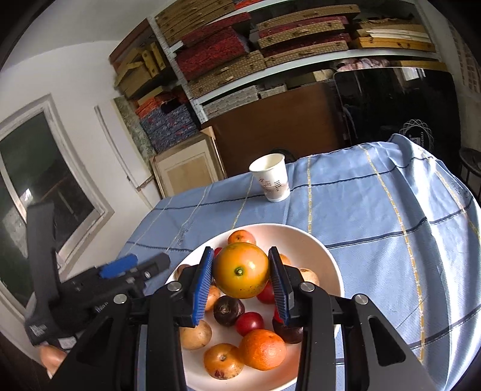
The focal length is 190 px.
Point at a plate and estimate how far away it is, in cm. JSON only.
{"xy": [330, 261], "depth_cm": 18.9}
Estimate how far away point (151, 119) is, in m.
1.356
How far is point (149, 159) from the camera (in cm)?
149.1
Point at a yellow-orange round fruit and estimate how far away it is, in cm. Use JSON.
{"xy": [242, 270], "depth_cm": 10.0}
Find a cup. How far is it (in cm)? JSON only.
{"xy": [272, 177], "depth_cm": 34.9}
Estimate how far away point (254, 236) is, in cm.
29.8
